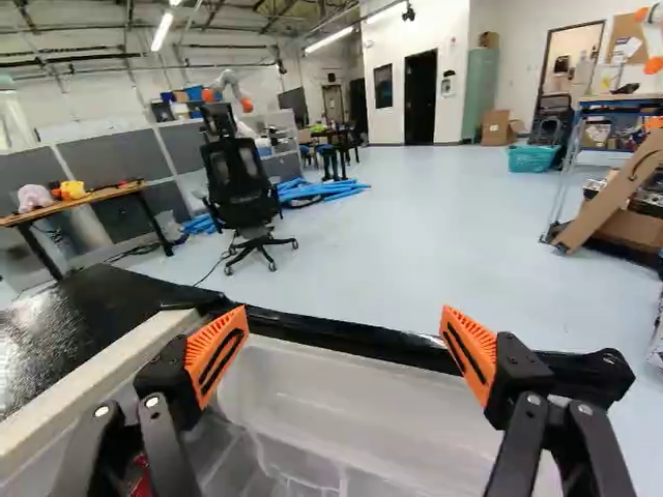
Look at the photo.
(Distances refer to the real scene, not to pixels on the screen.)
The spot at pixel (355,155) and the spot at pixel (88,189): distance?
about 482 centimeters
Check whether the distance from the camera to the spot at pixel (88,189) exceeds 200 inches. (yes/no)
no
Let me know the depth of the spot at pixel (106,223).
about 249 centimeters
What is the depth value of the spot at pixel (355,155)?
about 584 centimeters
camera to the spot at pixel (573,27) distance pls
about 422 centimeters
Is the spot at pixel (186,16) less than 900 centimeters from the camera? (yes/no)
yes
